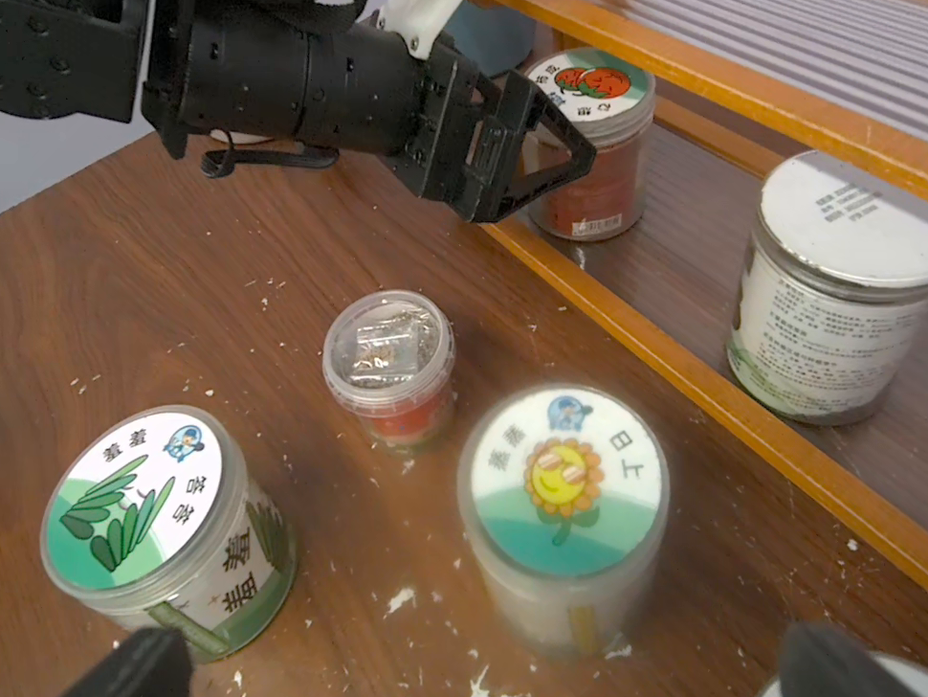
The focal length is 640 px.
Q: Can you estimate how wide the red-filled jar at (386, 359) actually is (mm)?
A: Just about 69 millimeters.
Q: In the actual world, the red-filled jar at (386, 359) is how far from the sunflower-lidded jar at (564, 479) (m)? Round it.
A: I'd say 0.13 meters.
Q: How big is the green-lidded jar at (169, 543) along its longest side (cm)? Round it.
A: Looks like 12 centimeters.
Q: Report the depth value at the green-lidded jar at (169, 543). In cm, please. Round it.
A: It's 27 centimeters away.
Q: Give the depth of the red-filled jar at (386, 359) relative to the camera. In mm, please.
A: Roughly 348 millimeters from the viewpoint.
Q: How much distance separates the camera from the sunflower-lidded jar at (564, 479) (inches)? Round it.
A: Somewhere near 10 inches.
